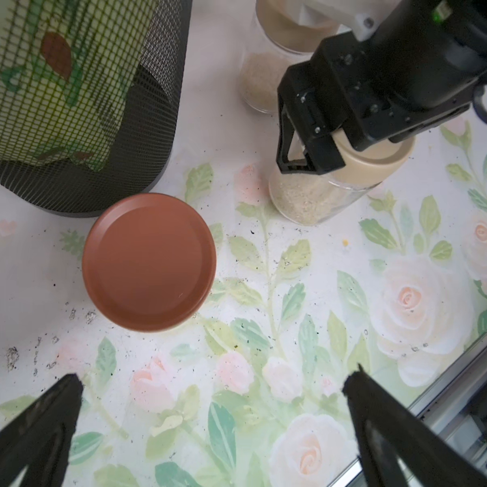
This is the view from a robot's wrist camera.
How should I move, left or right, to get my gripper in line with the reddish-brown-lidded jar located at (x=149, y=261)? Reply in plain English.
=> The reddish-brown-lidded jar located at (x=149, y=261) is positioned to the gripper's left.
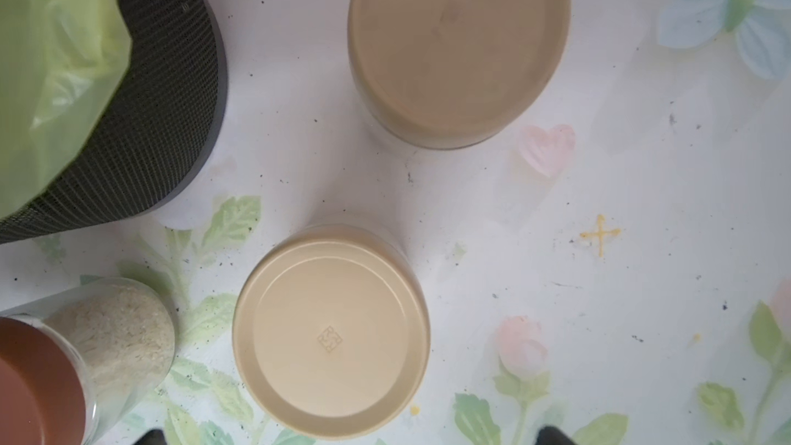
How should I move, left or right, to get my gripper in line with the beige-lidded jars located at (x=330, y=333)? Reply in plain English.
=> The beige-lidded jars located at (x=330, y=333) is positioned to the gripper's left.
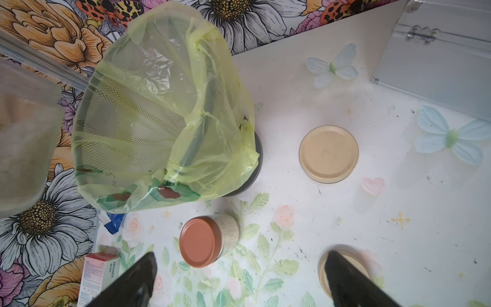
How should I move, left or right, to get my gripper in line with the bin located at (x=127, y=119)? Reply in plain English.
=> The bin located at (x=127, y=119) is positioned to the gripper's left.
